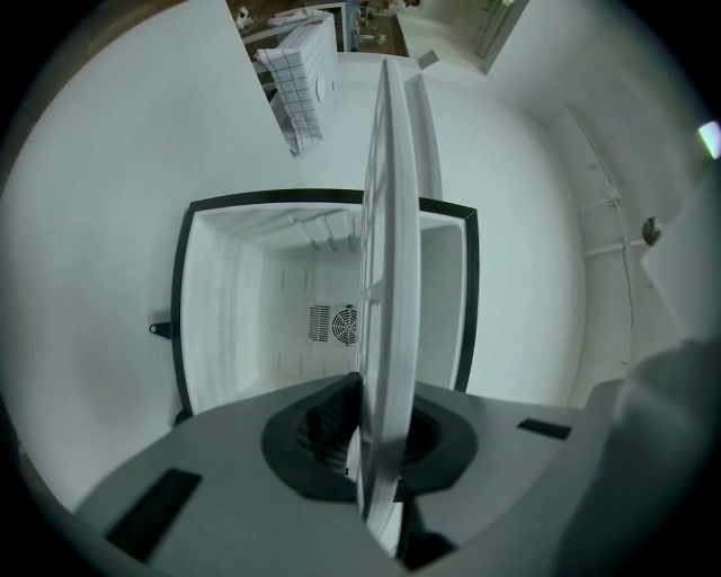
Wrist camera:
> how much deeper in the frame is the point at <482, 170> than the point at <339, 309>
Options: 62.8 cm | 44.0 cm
44.0 cm
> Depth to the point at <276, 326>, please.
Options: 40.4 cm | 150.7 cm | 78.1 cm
40.4 cm
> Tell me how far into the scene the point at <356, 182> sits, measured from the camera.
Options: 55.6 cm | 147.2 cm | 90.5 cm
90.5 cm
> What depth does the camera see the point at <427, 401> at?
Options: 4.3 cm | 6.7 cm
6.7 cm
